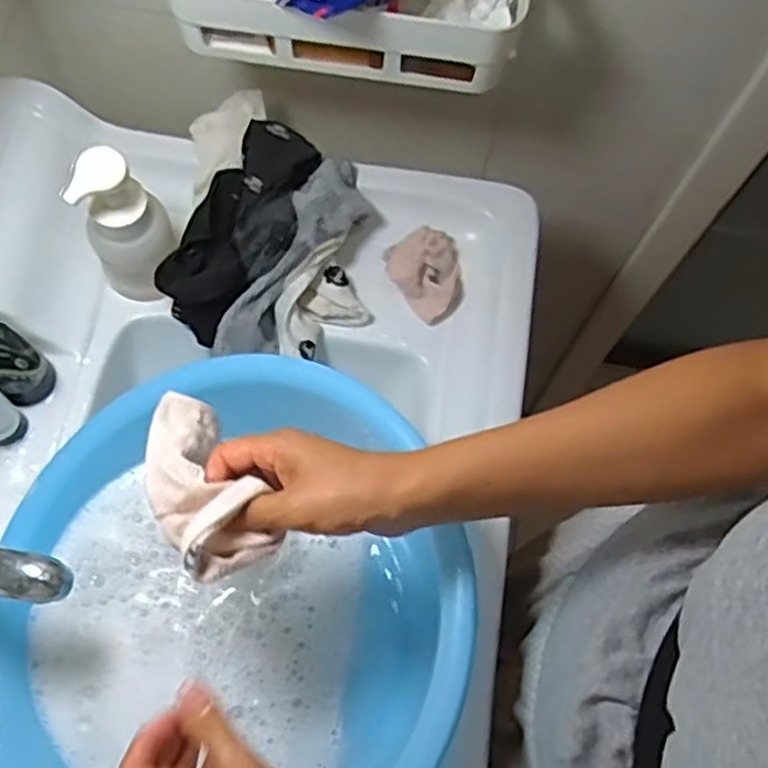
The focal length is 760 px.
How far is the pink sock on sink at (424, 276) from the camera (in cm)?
67.1
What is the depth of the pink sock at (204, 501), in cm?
45.6
